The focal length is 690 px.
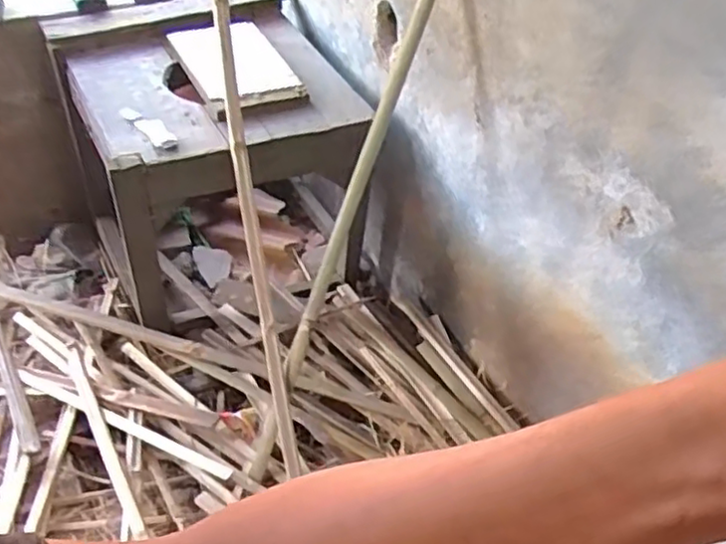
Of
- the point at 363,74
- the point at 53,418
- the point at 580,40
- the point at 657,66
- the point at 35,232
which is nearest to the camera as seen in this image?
the point at 657,66

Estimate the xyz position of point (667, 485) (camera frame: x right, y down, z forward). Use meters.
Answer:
(0.092, 0.065, 0.204)

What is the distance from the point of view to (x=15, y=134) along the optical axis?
1214mm

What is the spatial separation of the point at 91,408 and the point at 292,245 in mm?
537

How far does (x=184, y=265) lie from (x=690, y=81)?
0.98 meters

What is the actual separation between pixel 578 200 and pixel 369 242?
533 mm

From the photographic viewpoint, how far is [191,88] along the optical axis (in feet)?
3.76

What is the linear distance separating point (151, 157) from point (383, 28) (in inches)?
16.50

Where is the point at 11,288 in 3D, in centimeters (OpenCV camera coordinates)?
(-61.8, 3.1, 121.3)

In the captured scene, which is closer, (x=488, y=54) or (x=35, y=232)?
(x=488, y=54)

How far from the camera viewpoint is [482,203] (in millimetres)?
1014

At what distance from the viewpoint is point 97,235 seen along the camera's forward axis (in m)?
1.36

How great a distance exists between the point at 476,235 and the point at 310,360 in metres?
0.36

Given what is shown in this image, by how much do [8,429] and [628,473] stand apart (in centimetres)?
108.7

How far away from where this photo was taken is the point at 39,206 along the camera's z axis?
132.8cm

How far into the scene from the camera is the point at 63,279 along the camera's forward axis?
4.091 feet

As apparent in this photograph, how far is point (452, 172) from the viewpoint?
106.3 centimetres

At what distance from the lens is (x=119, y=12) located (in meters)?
1.12

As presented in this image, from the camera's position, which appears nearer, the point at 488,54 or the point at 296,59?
the point at 488,54

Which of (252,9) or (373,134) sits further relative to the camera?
(252,9)

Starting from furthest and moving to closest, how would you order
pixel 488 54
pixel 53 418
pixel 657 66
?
pixel 53 418
pixel 488 54
pixel 657 66

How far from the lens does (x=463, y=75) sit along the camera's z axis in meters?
0.96

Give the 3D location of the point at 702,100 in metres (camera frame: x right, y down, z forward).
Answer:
(0.321, -0.160, 0.666)
